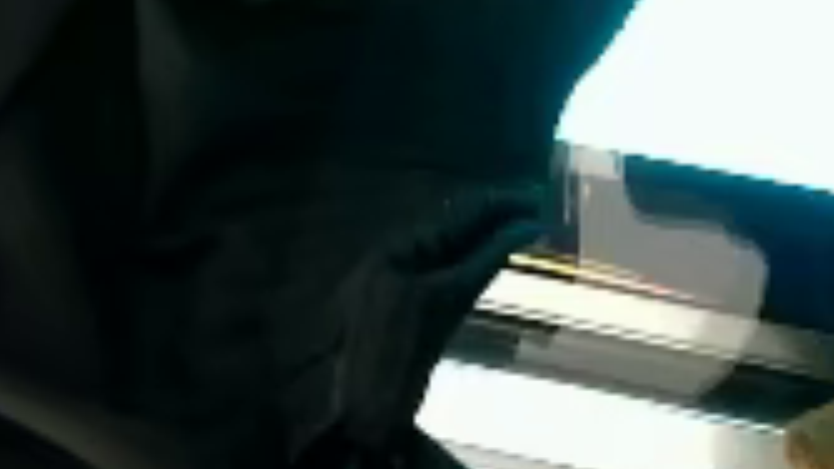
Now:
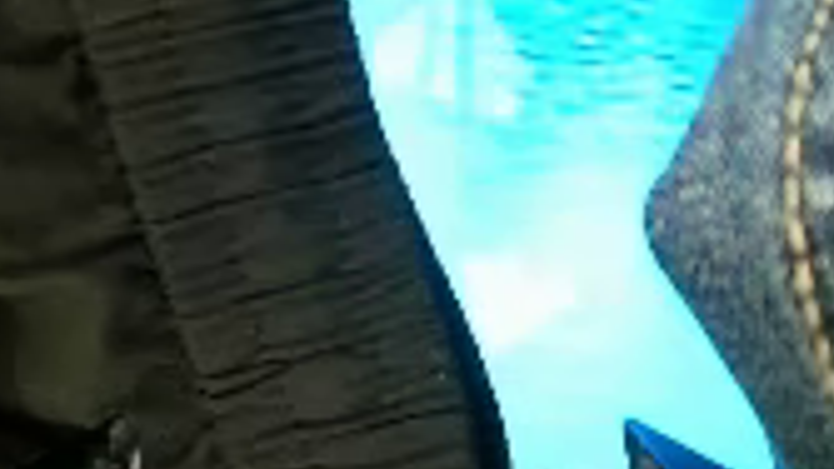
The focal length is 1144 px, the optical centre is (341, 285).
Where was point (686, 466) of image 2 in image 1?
on the gripper
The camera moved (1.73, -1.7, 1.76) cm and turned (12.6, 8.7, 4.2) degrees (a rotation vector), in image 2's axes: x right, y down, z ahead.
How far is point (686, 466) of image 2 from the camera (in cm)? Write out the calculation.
Same point in image 1: it moves with the camera, so can't triangulate
Estimated depth ≈ 15.3 cm
